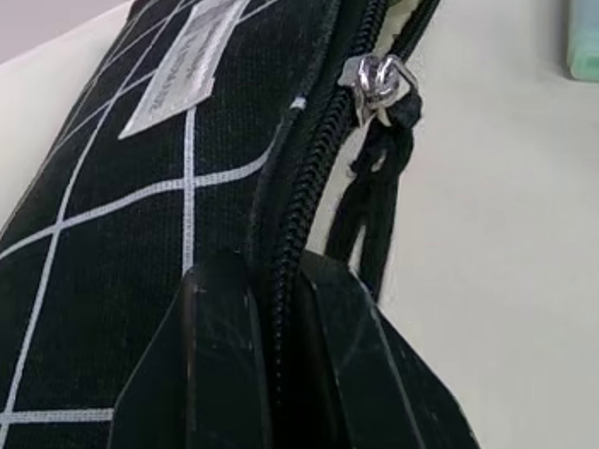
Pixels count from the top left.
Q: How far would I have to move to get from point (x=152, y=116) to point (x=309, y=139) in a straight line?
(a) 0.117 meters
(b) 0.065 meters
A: b
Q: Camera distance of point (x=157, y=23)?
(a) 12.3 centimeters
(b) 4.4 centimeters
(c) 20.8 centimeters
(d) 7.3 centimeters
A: c
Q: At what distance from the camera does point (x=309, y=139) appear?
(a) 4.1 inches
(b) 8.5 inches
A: a
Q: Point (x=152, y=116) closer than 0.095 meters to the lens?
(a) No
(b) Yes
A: a
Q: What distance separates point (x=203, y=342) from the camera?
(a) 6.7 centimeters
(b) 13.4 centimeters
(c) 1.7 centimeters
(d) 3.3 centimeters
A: a
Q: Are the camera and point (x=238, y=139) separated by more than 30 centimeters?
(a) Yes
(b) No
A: b
